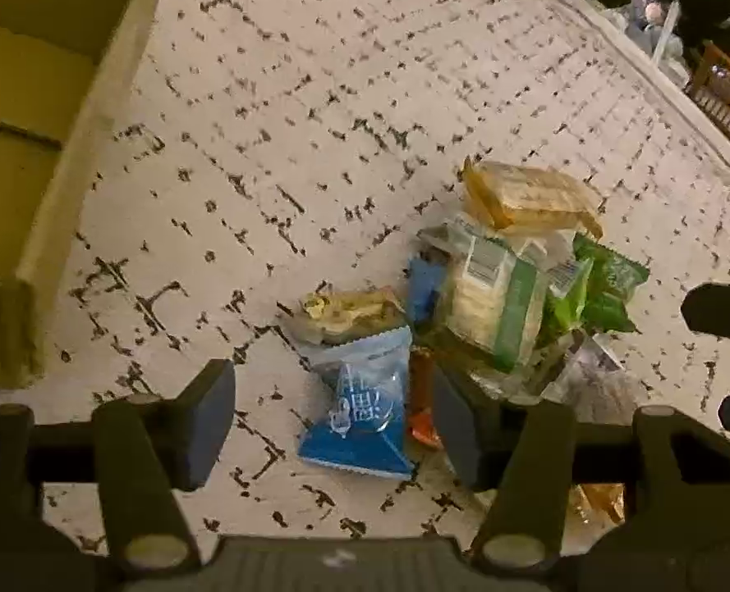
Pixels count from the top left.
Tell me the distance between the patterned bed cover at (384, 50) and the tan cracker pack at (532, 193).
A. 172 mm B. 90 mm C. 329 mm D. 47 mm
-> A. 172 mm
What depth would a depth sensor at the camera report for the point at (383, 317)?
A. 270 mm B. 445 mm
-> A. 270 mm
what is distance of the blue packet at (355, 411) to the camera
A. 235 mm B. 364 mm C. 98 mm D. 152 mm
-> A. 235 mm
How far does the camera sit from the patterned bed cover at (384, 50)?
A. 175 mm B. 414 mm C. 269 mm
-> B. 414 mm
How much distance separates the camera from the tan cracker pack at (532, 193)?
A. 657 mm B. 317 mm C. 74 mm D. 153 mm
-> B. 317 mm
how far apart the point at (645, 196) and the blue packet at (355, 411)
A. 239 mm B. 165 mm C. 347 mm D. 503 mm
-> C. 347 mm
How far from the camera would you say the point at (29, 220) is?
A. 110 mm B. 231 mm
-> B. 231 mm
